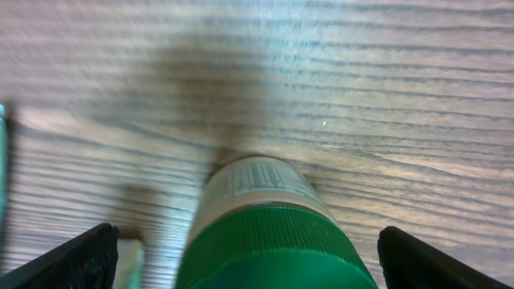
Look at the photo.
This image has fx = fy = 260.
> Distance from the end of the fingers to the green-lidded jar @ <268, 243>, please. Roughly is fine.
~1 inch
